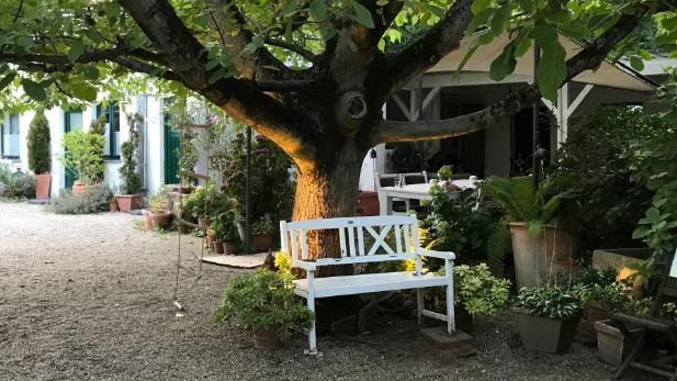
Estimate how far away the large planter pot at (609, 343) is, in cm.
496.9
